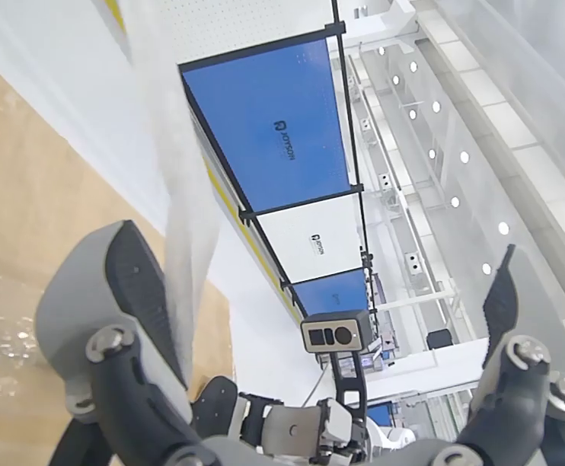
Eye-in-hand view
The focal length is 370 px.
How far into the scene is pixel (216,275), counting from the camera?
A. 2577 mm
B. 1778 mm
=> A
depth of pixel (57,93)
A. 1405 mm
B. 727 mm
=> A
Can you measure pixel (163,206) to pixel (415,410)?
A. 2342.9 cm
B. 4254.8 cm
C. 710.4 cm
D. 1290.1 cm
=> C
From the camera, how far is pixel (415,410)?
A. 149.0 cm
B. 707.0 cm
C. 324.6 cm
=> B
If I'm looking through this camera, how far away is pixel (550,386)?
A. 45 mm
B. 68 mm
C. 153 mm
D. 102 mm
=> B
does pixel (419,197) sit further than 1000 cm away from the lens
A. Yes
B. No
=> B
